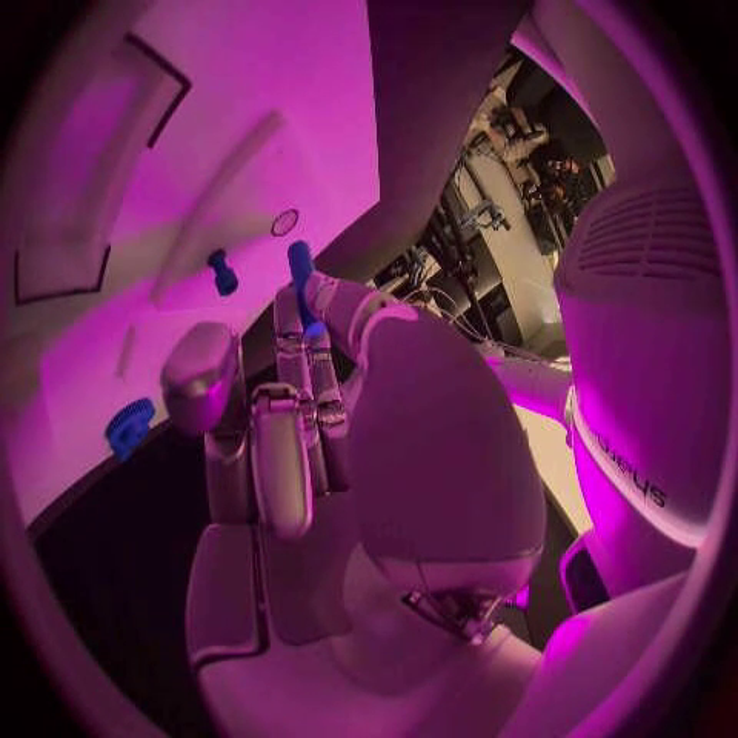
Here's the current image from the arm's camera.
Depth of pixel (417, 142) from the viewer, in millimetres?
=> 146 millimetres
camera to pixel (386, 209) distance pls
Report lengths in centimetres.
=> 25.0 centimetres
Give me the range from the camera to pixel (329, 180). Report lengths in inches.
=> 5.0 inches
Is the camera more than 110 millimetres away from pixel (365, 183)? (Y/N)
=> Y
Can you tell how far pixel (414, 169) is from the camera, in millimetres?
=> 192 millimetres
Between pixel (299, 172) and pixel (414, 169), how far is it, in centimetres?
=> 16.0 centimetres
